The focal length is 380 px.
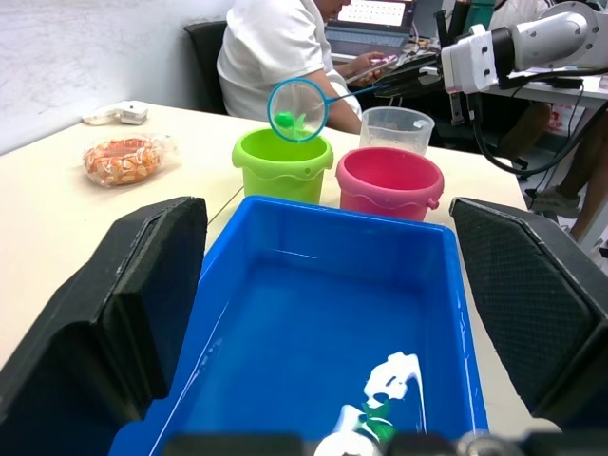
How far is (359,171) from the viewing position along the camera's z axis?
38.6cm

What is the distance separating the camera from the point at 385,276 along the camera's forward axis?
331mm

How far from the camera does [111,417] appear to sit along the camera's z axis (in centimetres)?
6.3

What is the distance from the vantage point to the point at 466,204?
0.092 metres

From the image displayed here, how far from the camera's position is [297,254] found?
344mm

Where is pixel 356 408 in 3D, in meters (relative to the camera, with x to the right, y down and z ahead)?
(0.035, 0.113, 0.232)

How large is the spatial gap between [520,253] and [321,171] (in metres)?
0.320

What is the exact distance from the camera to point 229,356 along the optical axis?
0.861 feet

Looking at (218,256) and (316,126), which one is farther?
(316,126)

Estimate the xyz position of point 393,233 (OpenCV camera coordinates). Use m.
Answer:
(0.078, 0.004, 0.311)

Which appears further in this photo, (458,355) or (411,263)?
(411,263)

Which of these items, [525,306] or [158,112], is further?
[158,112]

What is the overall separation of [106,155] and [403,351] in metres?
0.438

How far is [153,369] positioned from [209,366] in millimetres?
204

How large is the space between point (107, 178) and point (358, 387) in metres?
0.406

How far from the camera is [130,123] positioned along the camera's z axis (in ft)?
2.259

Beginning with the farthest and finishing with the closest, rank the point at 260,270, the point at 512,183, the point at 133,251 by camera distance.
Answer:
the point at 512,183
the point at 260,270
the point at 133,251

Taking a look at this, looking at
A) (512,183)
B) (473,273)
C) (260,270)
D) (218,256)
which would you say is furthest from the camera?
(512,183)

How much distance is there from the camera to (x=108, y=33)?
719 millimetres

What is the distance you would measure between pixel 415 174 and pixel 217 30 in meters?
0.772

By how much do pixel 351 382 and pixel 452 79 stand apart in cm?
27.5

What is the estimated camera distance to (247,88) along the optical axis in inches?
35.13

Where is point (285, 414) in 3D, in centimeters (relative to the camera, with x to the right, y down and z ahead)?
(-0.9, 11.5, 22.8)
